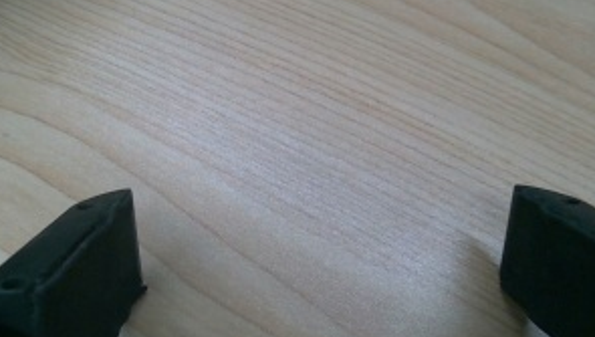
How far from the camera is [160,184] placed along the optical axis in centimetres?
11.0

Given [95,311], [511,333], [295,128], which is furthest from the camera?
[295,128]

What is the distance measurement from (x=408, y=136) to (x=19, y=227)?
101 millimetres

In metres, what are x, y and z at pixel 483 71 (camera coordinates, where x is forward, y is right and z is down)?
(0.132, 0.055, -0.029)

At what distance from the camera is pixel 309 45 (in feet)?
0.445

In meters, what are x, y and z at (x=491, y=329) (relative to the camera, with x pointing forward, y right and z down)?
(0.095, 0.042, 0.035)

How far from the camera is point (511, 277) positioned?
0.303 ft

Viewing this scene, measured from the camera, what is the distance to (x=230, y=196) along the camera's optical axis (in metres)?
0.109

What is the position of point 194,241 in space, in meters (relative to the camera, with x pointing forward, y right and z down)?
(0.103, -0.025, 0.017)

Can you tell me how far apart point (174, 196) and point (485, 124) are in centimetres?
8.6

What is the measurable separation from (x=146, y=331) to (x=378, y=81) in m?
0.090

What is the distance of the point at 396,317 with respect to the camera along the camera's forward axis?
9.6 centimetres

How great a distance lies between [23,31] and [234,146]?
8.2cm

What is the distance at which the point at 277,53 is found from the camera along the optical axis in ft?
0.438

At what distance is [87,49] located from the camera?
0.435ft

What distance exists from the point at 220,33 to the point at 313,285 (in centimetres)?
8.3

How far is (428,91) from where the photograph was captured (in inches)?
5.02

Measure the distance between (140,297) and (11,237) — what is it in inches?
1.43

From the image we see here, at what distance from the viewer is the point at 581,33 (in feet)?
0.463

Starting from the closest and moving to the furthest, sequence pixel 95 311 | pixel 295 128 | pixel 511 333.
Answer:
pixel 95 311
pixel 511 333
pixel 295 128

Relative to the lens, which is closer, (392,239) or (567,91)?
(392,239)

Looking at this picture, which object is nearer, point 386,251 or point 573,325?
point 573,325
